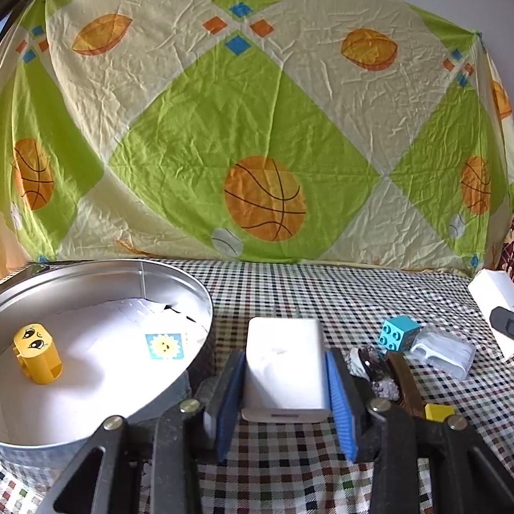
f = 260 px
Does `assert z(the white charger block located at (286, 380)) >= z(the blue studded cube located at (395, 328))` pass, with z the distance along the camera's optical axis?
no
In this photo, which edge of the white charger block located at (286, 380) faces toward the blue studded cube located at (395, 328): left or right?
right
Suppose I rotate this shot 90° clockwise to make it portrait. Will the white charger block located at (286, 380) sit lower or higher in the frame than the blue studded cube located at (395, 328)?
higher
